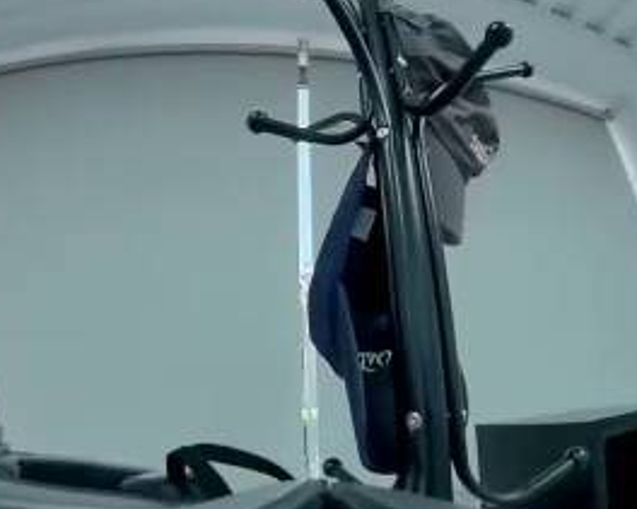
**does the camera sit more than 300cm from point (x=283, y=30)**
Nope.

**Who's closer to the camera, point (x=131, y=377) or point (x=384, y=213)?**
Point (x=384, y=213).

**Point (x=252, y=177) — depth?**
128.4cm.

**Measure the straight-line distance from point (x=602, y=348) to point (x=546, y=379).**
34.1cm.

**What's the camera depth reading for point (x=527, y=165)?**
152.1cm.

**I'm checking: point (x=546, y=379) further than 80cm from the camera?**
Yep.

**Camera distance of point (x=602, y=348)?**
119.0cm.

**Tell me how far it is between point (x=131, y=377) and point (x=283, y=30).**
149.5cm.

